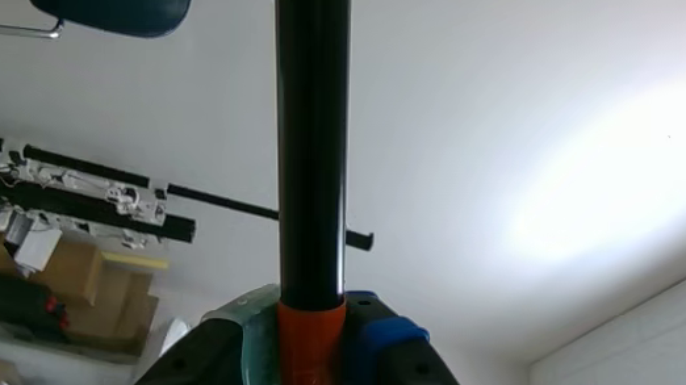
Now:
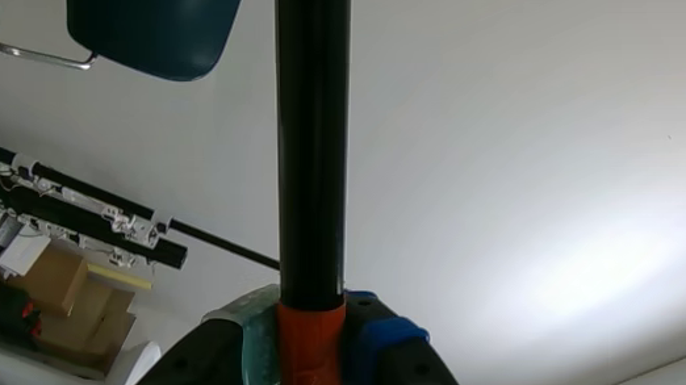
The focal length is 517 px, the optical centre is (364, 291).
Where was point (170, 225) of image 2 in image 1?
[168, 190]
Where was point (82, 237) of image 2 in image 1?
[91, 224]
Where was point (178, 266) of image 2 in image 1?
[189, 240]
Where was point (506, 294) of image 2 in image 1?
[522, 222]
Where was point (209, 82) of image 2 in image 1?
[188, 42]
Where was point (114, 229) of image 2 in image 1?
[120, 211]
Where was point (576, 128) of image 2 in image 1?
[574, 30]
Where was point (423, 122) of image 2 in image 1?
[413, 51]
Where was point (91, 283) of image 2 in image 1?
[109, 270]
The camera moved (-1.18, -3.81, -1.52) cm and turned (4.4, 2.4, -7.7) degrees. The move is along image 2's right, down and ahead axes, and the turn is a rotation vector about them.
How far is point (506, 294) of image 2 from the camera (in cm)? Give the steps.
Match in image 1: (522, 222)
Lens distortion: small
Without the rotation = (522, 222) rotated by (-4.4, -2.4, 7.7) degrees = (503, 282)
Shift in y = 282 − 294 = -12 px
Pixels from centre = 282 − 291 = -9 px
Depth = (focal length × move down − pixels from centre × move ahead) ÷ shift = (517 × (-3.81) − (-9) × (-1.52)) ÷ (-12) = (-1969.77 − 13.68) ÷ (-12) = -1983.45 ÷ (-12) = 165.3 cm
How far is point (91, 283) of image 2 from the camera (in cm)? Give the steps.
Match in image 1: (109, 270)
Lens distortion: small
Without the rotation = (109, 270) rotated by (-4.4, -2.4, 7.7) degrees = (85, 273)
Shift in y = 273 − 283 = -10 px
Pixels from centre = 273 − 291 = -18 px
Depth = (focal length × move down − pixels from centre × move ahead) ÷ shift = (517 × (-3.81) − (-18) × (-1.52)) ÷ (-10) = (-1969.77 − 27.36) ÷ (-10) = -1997.13 ÷ (-10) = 199.7 cm
